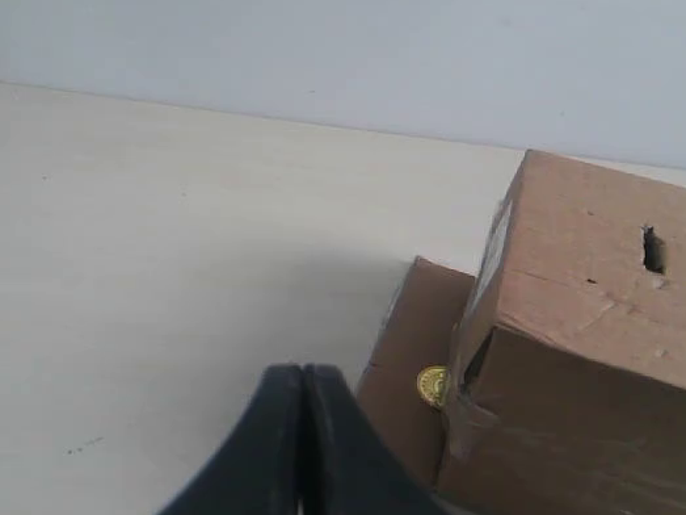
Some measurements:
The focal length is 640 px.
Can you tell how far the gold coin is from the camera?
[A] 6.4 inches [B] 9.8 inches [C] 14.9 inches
[C]
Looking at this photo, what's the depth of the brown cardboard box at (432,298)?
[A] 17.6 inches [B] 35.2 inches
[A]
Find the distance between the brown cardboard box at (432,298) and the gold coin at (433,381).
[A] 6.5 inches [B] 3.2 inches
[B]
